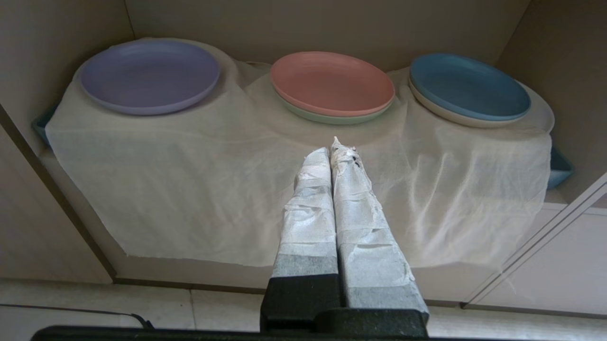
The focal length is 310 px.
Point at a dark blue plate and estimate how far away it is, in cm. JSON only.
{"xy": [468, 85], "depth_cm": 53.3}
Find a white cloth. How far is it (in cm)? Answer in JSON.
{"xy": [236, 189], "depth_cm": 43.1}
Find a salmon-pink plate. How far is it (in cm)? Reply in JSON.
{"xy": [332, 83], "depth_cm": 51.6}
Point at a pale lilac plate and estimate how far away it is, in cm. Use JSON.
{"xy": [149, 76], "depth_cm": 48.6}
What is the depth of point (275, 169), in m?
0.41
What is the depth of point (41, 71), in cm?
42.0
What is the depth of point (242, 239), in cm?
51.5
